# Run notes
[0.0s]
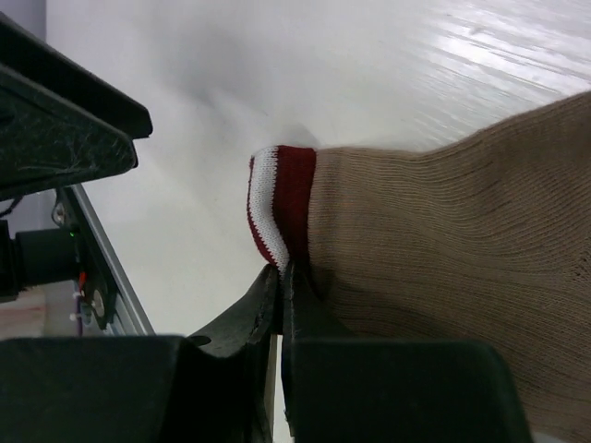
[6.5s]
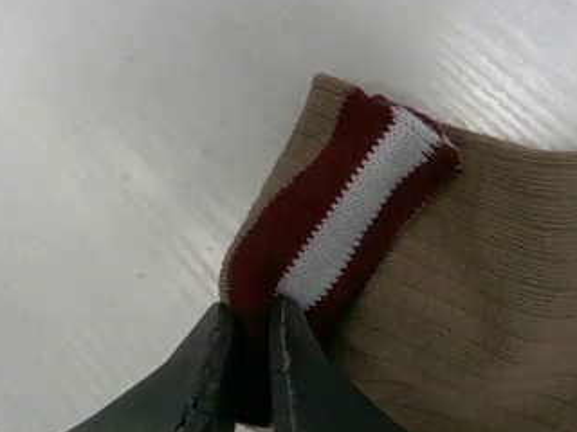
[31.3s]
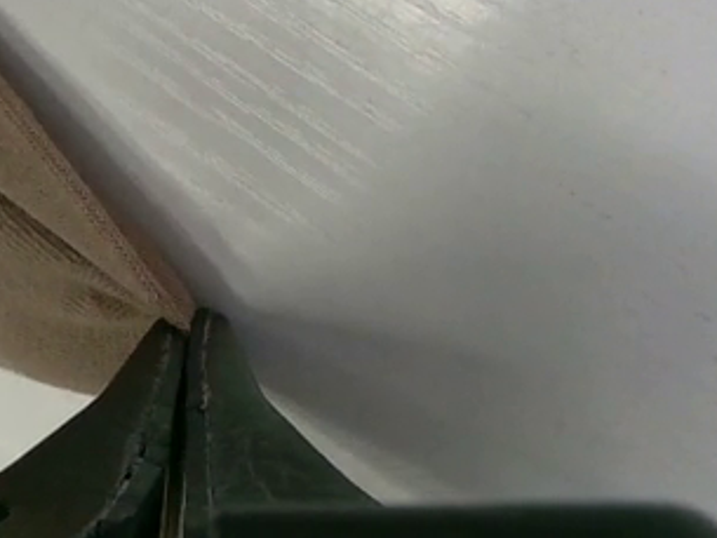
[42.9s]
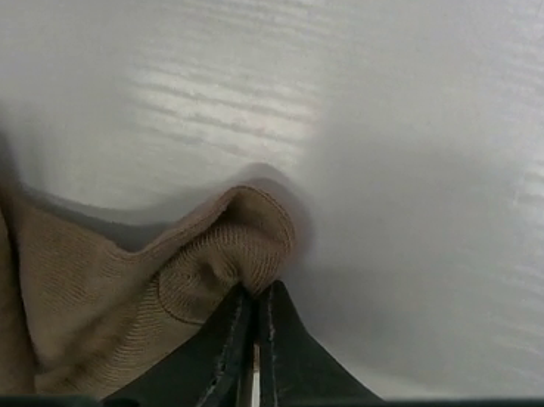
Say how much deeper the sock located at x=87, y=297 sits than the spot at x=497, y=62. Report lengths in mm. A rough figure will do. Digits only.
34
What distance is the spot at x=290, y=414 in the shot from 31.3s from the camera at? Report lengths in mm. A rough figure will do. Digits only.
151
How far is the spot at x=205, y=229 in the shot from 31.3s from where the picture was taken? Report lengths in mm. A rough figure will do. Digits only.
140
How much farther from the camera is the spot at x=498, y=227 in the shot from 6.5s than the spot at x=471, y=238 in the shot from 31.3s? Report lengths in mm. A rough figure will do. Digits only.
22
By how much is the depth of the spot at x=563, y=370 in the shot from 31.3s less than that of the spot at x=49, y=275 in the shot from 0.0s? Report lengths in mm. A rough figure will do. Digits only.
262
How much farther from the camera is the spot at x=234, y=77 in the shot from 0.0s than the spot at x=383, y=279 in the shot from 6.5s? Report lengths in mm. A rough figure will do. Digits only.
33
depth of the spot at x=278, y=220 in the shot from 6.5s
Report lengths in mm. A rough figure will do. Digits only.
144
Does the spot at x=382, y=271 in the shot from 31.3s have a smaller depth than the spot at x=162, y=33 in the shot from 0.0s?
yes
